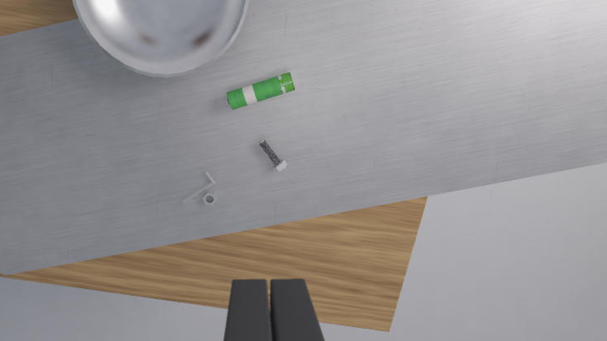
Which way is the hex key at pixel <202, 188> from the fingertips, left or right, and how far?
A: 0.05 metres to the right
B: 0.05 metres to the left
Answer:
B
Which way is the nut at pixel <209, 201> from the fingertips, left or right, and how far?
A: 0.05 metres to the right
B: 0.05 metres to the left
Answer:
B
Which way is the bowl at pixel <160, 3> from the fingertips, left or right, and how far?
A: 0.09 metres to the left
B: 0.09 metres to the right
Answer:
A
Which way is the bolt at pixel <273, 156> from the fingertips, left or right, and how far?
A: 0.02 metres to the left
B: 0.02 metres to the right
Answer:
B
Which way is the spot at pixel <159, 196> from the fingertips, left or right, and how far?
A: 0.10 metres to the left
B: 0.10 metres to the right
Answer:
A
